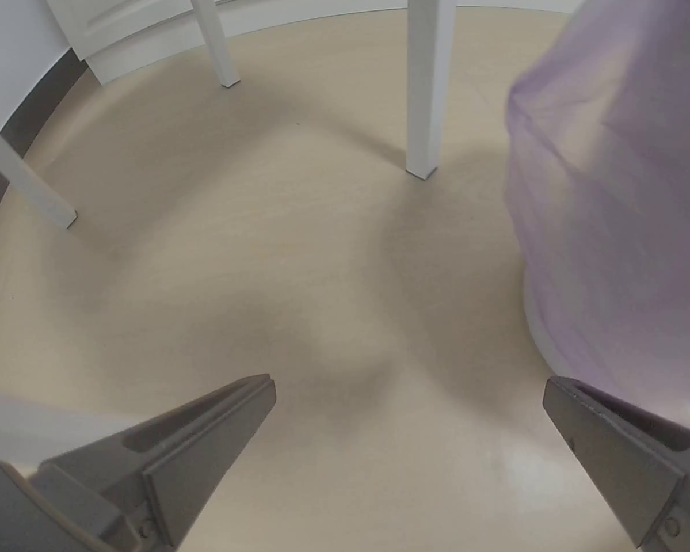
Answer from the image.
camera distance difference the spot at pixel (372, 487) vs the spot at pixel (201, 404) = 11 centimeters.
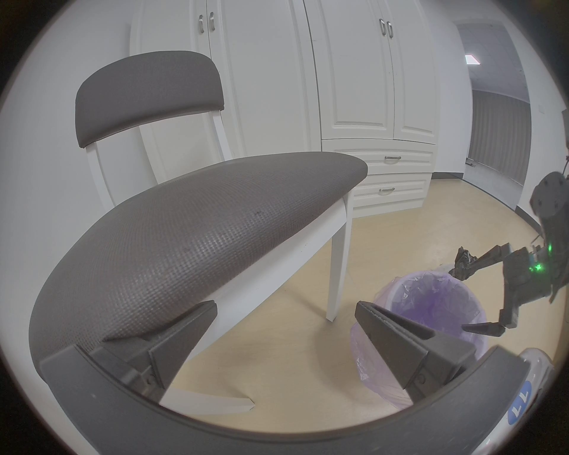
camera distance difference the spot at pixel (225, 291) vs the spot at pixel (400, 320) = 5 centimeters.
